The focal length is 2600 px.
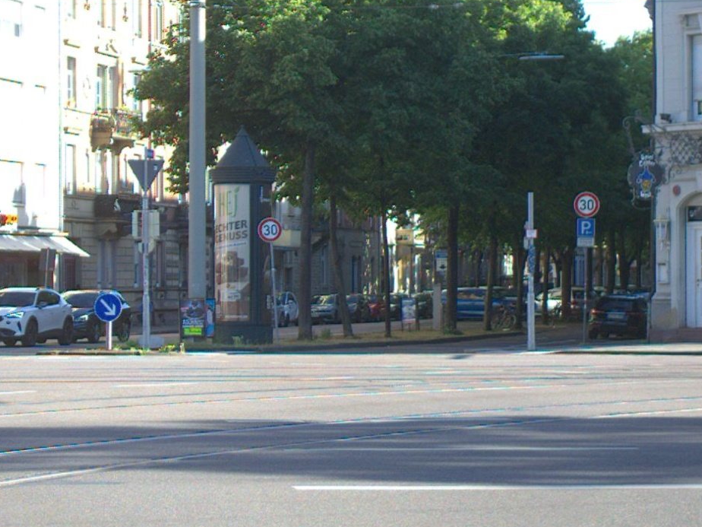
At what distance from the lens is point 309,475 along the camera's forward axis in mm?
17986

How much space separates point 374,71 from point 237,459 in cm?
5125

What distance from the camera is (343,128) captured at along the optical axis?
68.9 meters

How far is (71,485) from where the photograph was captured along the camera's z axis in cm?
1685

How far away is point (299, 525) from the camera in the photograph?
14662 mm

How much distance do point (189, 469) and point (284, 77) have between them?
5049cm

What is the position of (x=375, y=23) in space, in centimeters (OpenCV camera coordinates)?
(64, -629, 6891)

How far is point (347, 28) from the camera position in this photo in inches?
2691

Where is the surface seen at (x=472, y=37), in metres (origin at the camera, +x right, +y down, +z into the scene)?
(3.23, -5.98, 69.77)

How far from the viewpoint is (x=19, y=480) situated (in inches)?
678

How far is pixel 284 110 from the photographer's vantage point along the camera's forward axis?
70.9 metres

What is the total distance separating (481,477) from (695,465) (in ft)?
6.42

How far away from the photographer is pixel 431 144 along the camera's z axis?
7094 cm

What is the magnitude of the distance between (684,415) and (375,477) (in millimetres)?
7435

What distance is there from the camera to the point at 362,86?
70779mm

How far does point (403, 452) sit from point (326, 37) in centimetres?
4683

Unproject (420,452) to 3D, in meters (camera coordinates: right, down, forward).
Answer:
(0.53, 1.45, 20.15)
